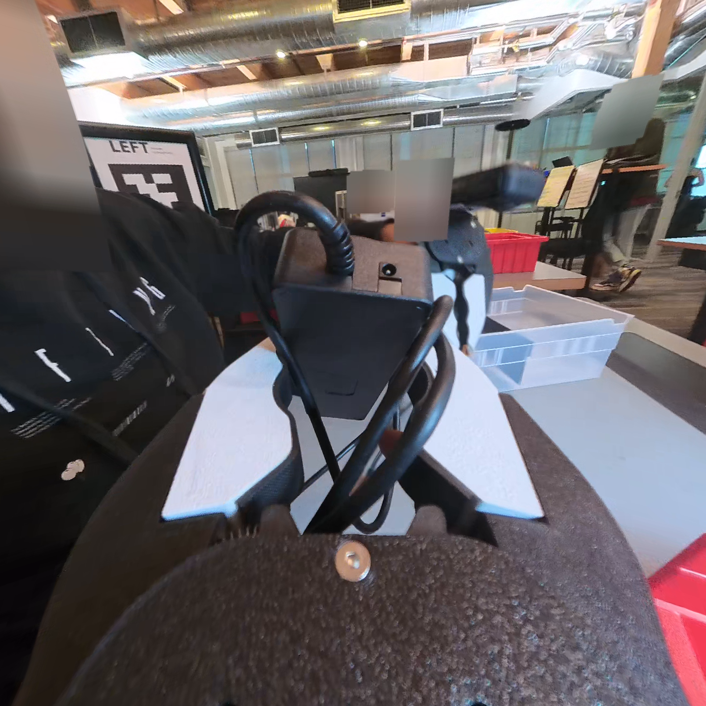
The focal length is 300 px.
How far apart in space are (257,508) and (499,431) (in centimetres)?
6.3

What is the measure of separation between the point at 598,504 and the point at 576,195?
313.7 centimetres

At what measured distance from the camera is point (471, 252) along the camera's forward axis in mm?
303

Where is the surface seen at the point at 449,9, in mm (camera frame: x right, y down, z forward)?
(874, -3109, 2682)

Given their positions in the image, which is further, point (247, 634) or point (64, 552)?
point (64, 552)

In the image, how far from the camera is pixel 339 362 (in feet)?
0.37

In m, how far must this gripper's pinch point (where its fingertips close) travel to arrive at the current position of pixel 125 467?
0.27

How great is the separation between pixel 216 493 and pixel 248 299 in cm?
47.4

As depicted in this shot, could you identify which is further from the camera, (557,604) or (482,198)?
(482,198)

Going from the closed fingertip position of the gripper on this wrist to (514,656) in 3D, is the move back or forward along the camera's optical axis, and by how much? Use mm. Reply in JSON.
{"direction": "back", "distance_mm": 104}

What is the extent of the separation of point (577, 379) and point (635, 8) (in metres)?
4.92

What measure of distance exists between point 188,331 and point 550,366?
1.657 feet

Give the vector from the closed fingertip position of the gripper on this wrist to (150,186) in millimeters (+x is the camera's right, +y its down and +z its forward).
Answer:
(-454, -365, 520)

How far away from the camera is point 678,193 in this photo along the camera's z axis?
402.6 centimetres

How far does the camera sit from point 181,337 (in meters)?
0.38

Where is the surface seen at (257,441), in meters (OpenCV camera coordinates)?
(-0.024, 0.022, 0.075)

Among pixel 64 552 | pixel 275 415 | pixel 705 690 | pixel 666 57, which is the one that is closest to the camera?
pixel 275 415

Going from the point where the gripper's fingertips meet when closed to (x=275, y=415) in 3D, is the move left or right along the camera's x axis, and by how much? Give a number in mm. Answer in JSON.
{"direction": "left", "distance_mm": 21}

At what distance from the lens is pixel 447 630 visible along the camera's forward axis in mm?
42

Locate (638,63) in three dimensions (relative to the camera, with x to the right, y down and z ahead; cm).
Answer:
(304.3, -309.0, 316.0)

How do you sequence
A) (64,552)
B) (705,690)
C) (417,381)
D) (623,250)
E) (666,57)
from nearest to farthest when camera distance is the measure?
(417,381), (705,690), (64,552), (623,250), (666,57)

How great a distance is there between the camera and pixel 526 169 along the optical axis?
218mm

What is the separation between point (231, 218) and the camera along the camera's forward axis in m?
1.17

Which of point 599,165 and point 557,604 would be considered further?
point 599,165

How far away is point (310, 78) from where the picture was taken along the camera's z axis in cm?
449.7

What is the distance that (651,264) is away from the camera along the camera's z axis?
4.42m

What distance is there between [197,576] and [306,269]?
7.0 centimetres
